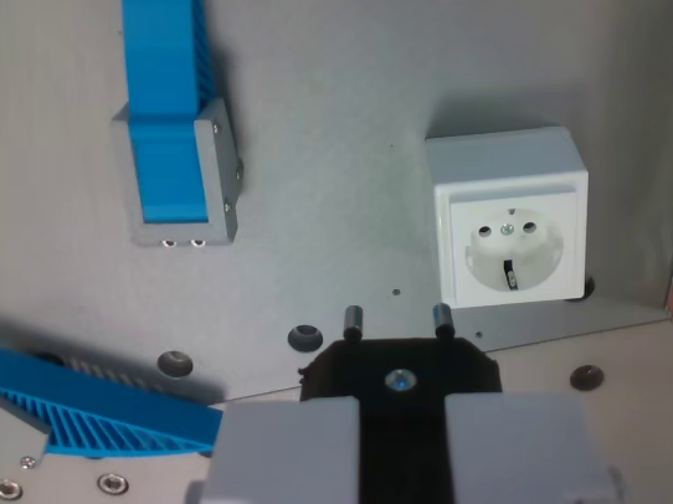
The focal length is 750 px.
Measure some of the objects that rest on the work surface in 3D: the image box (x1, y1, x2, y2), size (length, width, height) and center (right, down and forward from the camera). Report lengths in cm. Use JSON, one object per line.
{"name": "white power socket", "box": [426, 127, 587, 308], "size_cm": [6.1, 6.0, 5.0], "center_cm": [7.3, -1.7, 32.4]}

